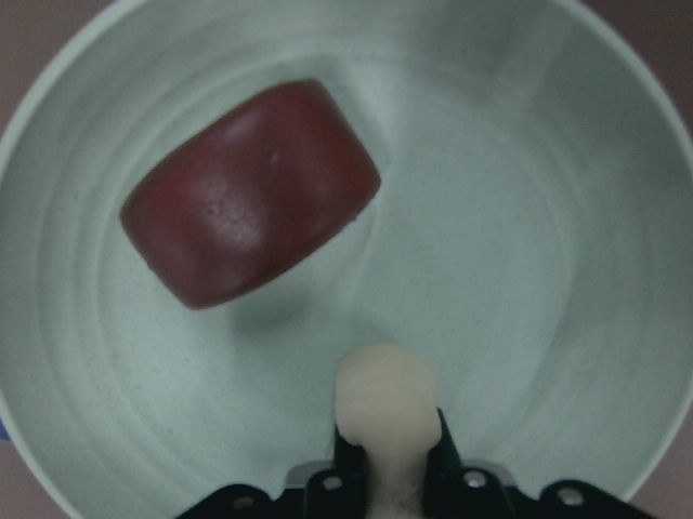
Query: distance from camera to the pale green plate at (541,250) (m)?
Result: Its depth is about 0.153 m.
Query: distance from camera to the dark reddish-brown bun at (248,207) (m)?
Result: Its depth is about 0.108 m.
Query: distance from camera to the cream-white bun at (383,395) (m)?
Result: Its depth is about 0.140 m.
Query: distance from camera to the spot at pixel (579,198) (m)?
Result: Its depth is about 0.145 m.
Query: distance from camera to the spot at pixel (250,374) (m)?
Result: Its depth is about 0.163 m.
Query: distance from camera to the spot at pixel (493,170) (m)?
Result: Its depth is about 0.146 m.
